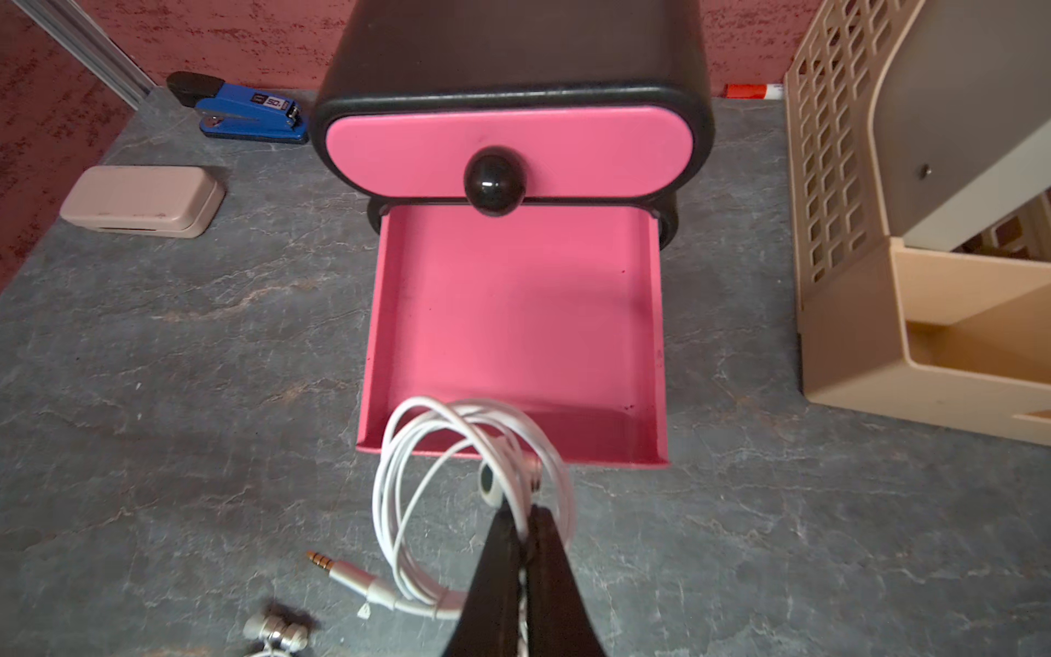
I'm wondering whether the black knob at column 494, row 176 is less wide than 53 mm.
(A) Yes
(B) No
A
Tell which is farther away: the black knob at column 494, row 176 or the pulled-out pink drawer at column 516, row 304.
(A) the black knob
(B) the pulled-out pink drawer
B
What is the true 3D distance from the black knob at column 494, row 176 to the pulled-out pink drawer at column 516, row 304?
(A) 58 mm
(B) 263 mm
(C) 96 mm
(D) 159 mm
C
